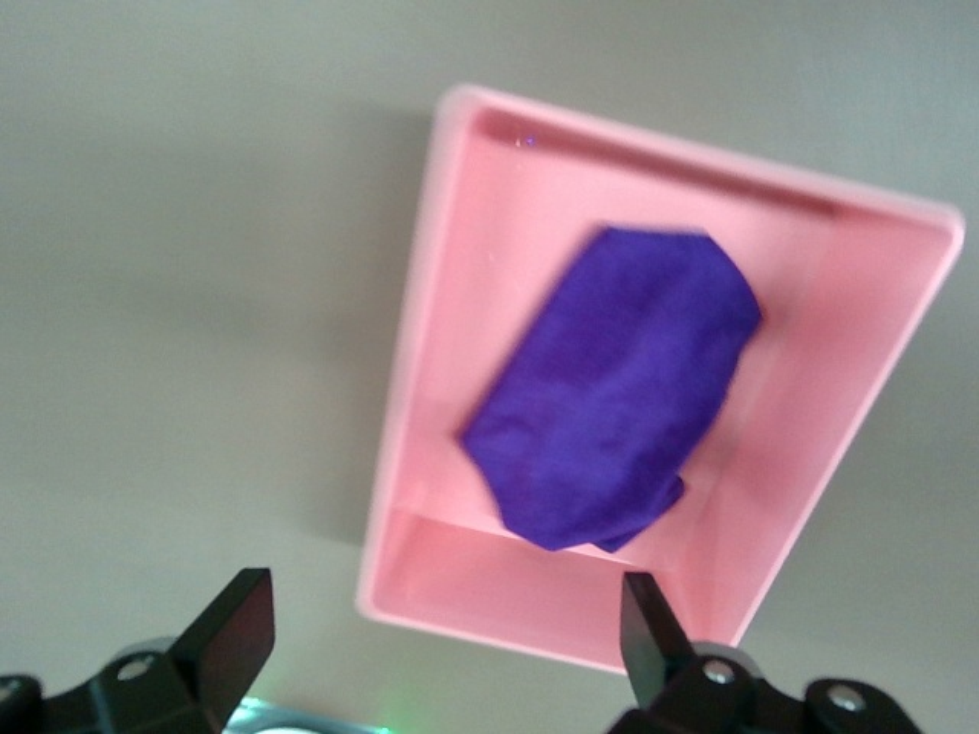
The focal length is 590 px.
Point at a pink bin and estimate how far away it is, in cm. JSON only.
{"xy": [845, 260], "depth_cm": 34.9}
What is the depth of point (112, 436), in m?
0.47
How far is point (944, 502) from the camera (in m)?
0.44
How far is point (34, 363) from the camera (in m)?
0.44
